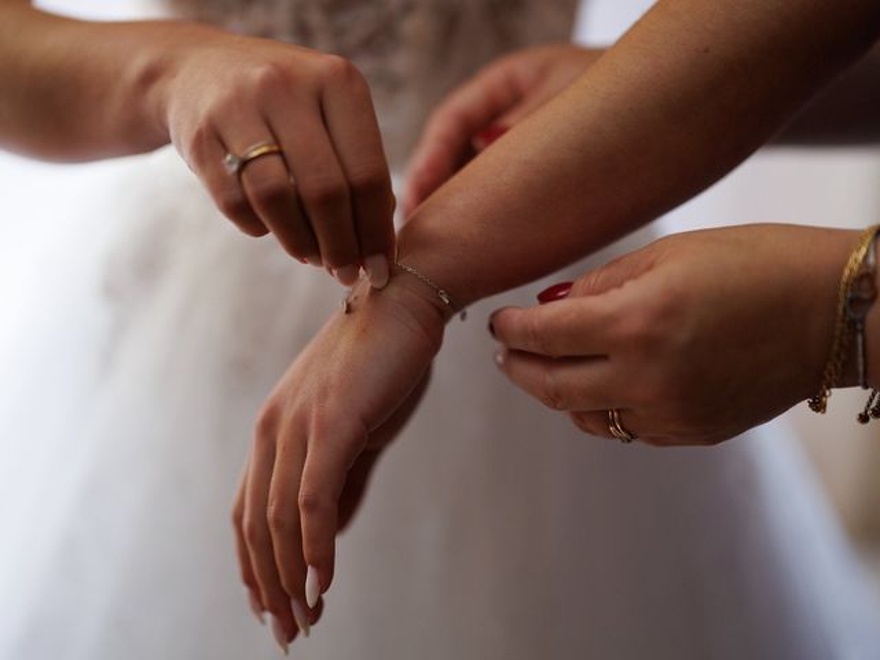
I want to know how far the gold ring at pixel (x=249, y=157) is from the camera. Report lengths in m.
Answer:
0.510
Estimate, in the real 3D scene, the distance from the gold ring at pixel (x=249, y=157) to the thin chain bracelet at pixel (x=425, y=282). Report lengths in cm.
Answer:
12.2
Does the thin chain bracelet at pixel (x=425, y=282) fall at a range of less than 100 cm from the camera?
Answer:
yes
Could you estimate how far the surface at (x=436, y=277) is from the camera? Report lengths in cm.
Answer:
60.1
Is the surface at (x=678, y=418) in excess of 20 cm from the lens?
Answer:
yes
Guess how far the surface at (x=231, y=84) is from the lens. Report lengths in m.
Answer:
0.526
